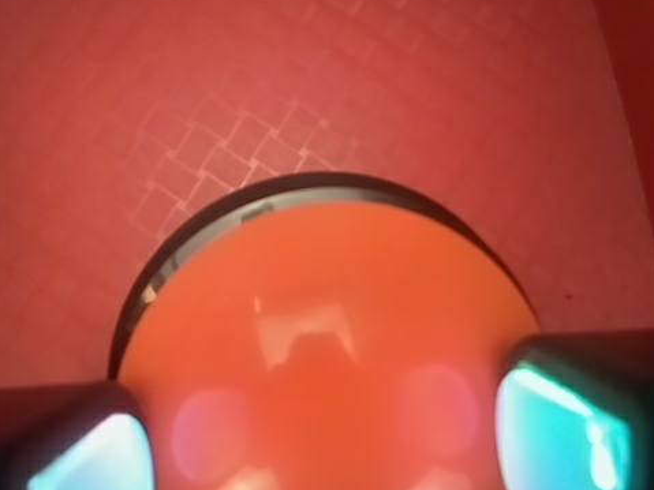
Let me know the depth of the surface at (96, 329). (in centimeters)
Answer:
10.0 cm
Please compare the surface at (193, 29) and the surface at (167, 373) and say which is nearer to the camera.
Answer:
The surface at (167, 373)
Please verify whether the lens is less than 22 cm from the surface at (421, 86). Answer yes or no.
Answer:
Yes
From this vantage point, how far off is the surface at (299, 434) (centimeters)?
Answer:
7.4 cm
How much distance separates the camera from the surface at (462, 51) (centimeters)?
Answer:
11.1 cm
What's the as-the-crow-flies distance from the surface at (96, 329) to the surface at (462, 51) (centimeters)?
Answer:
11.0 cm
